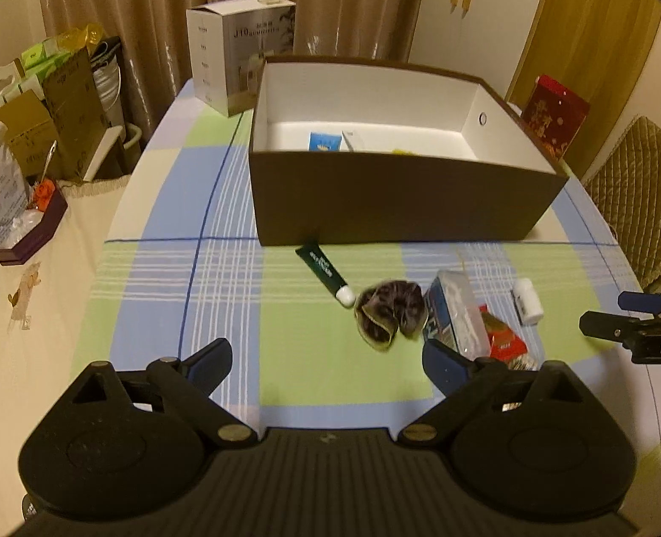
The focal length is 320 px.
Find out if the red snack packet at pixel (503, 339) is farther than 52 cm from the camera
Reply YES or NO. NO
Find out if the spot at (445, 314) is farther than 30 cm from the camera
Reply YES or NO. NO
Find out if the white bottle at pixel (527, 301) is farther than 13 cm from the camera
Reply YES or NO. YES
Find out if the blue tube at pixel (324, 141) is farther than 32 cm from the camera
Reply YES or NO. YES
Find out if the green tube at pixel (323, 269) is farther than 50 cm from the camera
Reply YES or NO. NO
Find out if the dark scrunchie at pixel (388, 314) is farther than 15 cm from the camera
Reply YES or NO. YES
